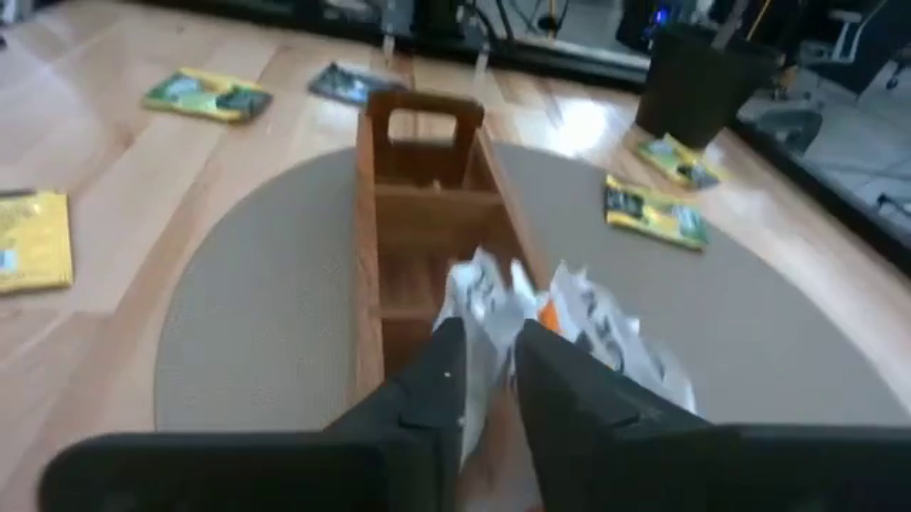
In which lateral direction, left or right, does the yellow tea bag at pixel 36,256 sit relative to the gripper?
Left.
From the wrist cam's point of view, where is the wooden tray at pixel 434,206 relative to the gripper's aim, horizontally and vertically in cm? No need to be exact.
2 centimeters left / 0 centimeters up.
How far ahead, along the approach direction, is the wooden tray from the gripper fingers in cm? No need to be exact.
Approx. 12 centimeters.
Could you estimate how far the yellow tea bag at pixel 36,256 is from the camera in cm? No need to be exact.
Approx. 20 centimeters.
